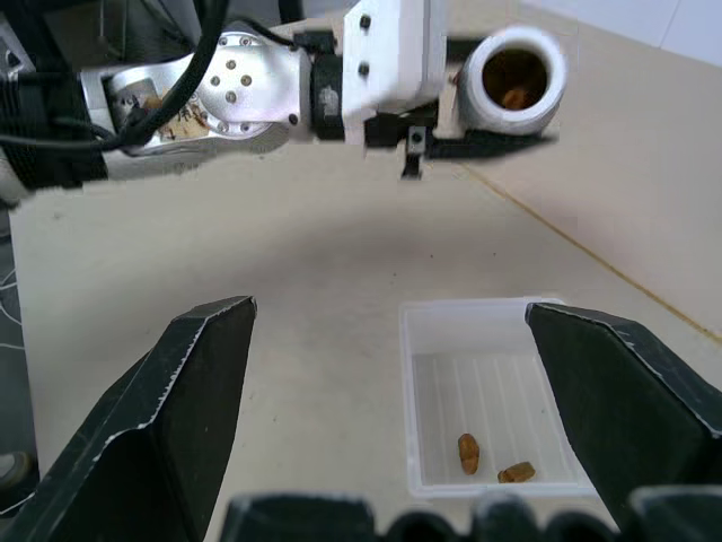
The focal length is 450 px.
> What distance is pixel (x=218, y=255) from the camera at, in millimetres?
Approx. 363mm
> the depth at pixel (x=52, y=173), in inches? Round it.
Approx. 9in
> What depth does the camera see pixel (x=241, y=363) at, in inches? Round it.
Approx. 4in
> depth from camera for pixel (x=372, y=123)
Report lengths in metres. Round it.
Approx. 0.23m
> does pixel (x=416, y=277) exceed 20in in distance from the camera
Nope
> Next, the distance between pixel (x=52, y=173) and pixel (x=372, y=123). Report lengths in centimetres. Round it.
Approx. 17cm
